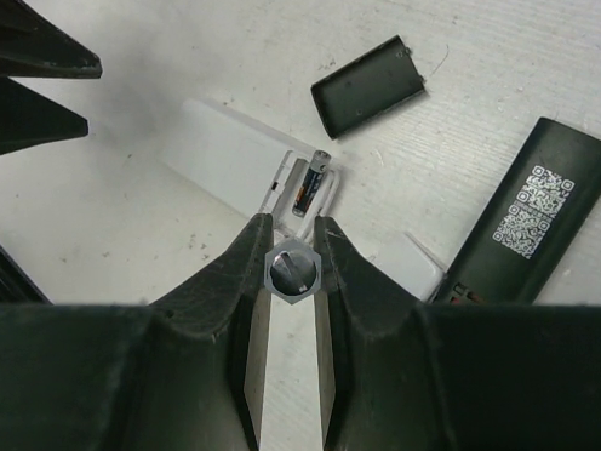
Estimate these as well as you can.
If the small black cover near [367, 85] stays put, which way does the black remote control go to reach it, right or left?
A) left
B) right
A) left
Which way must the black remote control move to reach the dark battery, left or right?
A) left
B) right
A) left
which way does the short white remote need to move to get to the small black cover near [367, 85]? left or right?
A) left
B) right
B) right
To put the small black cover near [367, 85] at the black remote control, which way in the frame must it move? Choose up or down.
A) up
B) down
B) down
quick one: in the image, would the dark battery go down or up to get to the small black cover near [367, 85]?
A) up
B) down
A) up
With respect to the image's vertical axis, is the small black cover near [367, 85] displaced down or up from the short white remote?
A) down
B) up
B) up
